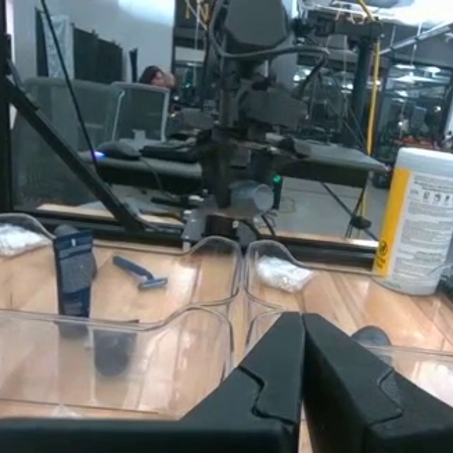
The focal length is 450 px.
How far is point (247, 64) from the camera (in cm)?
50.0
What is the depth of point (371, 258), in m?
0.804
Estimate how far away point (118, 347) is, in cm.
33.3
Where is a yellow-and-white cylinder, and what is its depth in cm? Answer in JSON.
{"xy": [430, 175], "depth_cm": 64.1}
